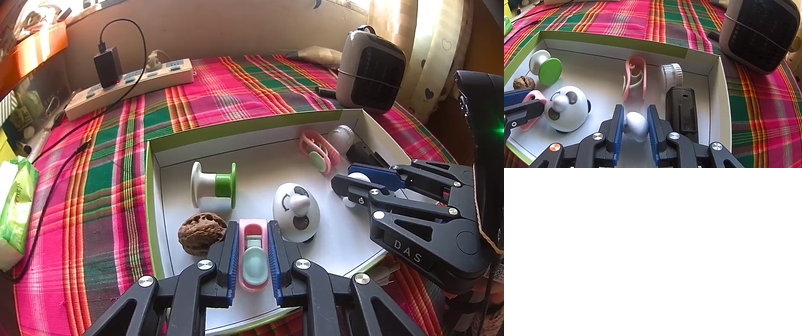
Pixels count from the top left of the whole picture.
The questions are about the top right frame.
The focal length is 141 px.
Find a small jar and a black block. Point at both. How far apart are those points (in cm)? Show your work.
Small jar: pixel (670, 73), depth ≈ 12.6 cm
Black block: pixel (680, 110), depth ≈ 10.7 cm
Offset in the image plane ≈ 3.0 cm
Depth offset = 12.6 - 10.7 = 1.9 cm
Straight-line distance = √(offset in the image plane² + depth offset²) = √(3.0² + 1.9²) = 3.6 cm
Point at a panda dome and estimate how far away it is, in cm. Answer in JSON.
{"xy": [567, 108], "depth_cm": 10.9}
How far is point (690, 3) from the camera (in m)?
0.313
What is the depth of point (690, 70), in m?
0.153
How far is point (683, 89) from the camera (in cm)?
12.2
